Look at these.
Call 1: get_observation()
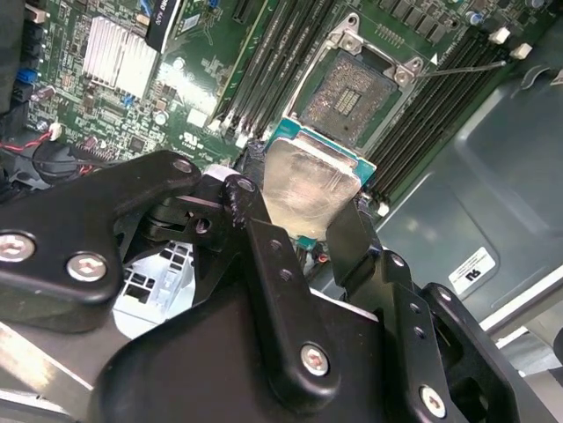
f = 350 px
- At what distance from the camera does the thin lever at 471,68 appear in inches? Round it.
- 10 inches.
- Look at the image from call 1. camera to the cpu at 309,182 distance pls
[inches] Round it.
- 6 inches.
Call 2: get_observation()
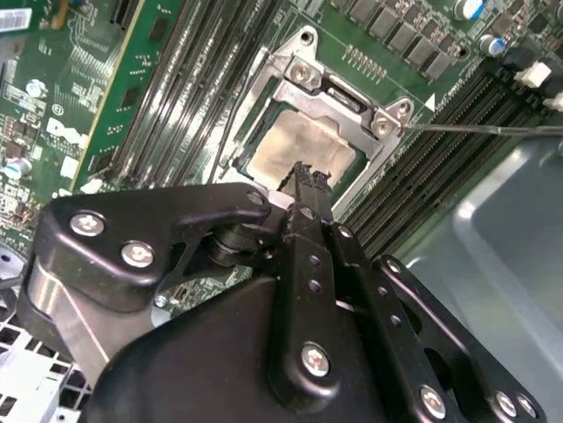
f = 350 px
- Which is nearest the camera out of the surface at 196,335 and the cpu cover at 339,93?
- The surface at 196,335.
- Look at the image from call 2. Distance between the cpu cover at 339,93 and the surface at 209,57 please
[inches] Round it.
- 2 inches.
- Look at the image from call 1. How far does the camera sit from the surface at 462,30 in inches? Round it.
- 9 inches.
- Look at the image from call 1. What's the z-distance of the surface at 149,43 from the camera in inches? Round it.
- 7 inches.
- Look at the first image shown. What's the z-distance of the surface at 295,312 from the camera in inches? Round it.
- 3 inches.
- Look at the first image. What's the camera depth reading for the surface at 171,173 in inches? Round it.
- 4 inches.
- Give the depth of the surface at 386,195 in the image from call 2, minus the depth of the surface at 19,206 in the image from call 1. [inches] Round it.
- 5 inches.
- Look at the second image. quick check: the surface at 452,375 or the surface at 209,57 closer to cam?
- The surface at 452,375.
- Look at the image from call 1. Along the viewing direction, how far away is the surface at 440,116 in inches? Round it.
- 10 inches.
